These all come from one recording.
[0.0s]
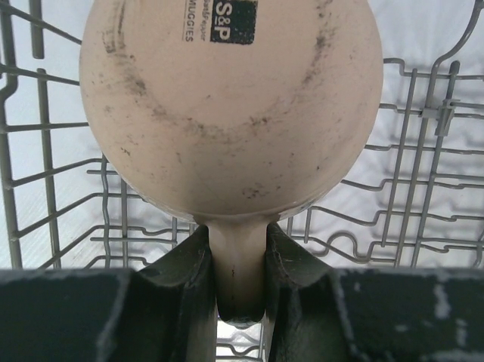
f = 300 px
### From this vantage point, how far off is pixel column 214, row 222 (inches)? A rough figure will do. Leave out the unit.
4

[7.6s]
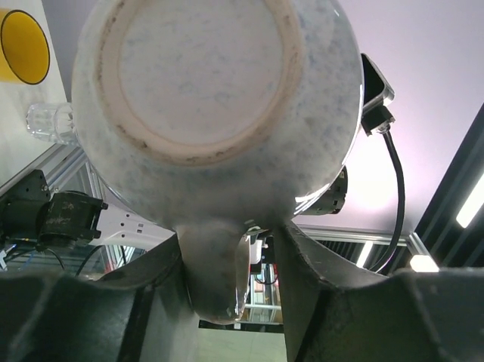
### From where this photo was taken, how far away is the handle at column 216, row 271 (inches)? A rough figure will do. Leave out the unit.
3

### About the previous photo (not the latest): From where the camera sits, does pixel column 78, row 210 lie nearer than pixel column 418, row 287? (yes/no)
no

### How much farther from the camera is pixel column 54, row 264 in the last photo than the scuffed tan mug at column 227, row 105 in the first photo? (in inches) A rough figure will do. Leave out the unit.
21

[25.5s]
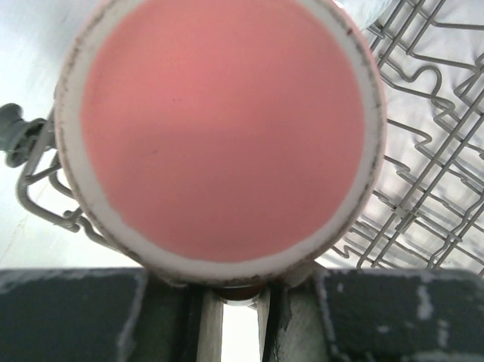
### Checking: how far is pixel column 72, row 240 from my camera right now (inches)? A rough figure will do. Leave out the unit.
10

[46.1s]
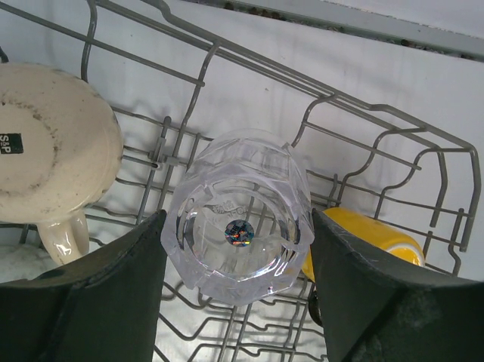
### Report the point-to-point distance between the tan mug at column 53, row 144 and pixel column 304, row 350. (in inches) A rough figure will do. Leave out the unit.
13

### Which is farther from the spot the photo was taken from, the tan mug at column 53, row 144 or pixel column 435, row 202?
pixel column 435, row 202

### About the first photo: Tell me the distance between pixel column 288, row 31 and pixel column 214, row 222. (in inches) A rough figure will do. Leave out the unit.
2

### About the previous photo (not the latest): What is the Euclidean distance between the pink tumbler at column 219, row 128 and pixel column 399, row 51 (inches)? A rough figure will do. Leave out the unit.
10

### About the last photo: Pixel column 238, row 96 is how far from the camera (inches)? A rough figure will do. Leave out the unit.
11

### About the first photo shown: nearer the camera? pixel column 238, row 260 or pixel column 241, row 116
pixel column 241, row 116

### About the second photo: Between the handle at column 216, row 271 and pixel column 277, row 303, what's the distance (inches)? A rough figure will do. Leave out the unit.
162

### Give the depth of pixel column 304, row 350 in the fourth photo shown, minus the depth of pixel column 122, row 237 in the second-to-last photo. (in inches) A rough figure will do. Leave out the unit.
11

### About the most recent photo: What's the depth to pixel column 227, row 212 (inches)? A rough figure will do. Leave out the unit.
5

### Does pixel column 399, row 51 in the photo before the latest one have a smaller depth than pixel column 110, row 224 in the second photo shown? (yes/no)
yes

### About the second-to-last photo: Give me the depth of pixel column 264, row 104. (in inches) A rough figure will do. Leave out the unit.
3

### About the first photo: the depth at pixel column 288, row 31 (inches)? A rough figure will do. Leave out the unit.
3

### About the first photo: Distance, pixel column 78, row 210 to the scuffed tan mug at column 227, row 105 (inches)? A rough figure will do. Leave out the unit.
9

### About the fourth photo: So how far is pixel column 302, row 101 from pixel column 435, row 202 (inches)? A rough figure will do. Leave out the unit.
9

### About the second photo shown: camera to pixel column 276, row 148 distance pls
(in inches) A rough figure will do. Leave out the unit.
3

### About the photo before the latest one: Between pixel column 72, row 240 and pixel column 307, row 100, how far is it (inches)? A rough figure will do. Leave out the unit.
10

